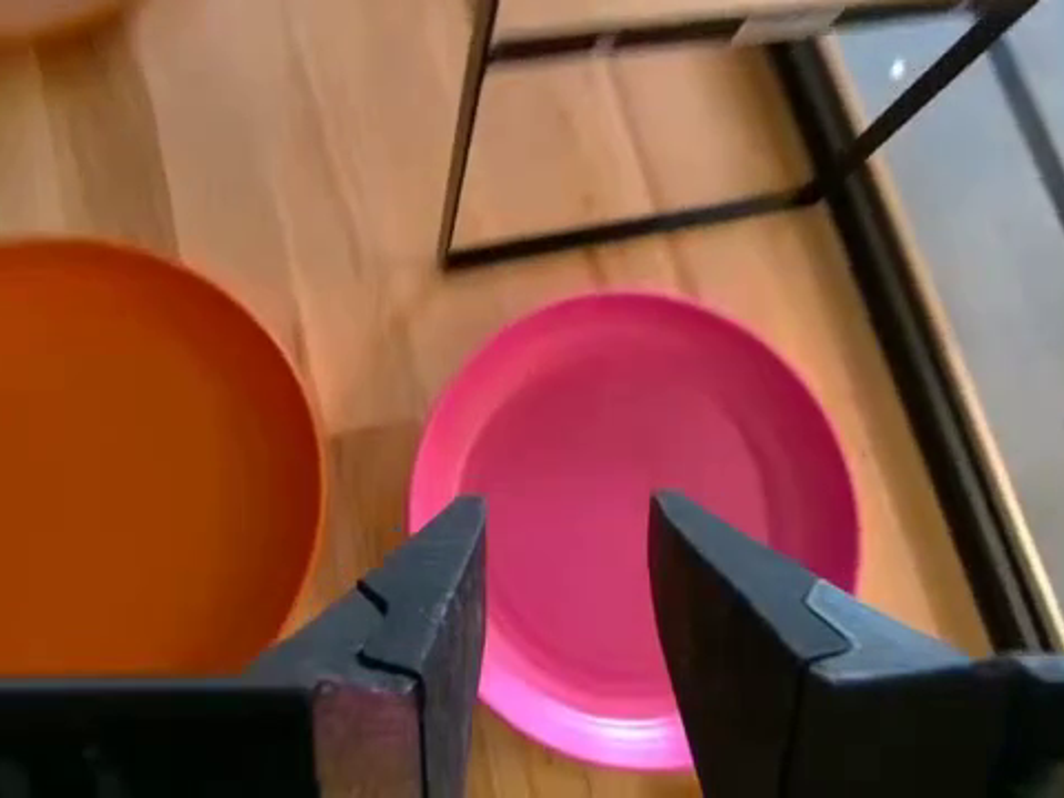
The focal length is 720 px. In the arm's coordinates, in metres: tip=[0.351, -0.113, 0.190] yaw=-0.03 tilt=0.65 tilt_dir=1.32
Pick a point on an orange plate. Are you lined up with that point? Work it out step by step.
Orange plate: at (54, 457)
Going straight down, the gripper lands at: (451, 571)
Gap right in the image ≈ -0.157 m
Gap up in the image ≈ 0.041 m
Image right, in the arm's axes = (cos(yaw), sin(yaw)) = (cos(-0.03), sin(-0.03)) = (1.000, -0.030)
Image up, in the arm's axes = (-sin(yaw), cos(yaw)) = (0.030, 1.000)
Move = gap right * image right + gap up * image up = -0.157 * (1.000, -0.030) + 0.041 * (0.030, 1.000) = (-0.156, 0.046) m
Target = tip + move = (0.351, -0.113) + (-0.156, 0.046) = (0.195, -0.067) m
Length of the move = sqrt((-0.156)^2 + 0.046^2) = 0.163 m
Lined up (within 0.02 m)? 0.163 >= 0.02, so no
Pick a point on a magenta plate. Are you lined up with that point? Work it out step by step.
Magenta plate: at (626, 400)
Going straight down, the gripper lands at: (451, 571)
Gap right in the image ≈ 0.078 m
Gap up in the image ≈ 0.076 m
Image right, in the arm's axes = (cos(yaw), sin(yaw)) = (cos(-0.03), sin(-0.03)) = (1.000, -0.030)
Image up, in the arm's axes = (-sin(yaw), cos(yaw)) = (0.030, 1.000)
Move = gap right * image right + gap up * image up = 0.078 * (1.000, -0.030) + 0.076 * (0.030, 1.000) = (0.080, 0.074) m
Target = tip + move = (0.351, -0.113) + (0.080, 0.074) = (0.431, -0.039) m
Length of the move = sqrt(0.080^2 + 0.074^2) = 0.109 m
Lined up (within 0.02 m)? 0.109 >= 0.02, so no
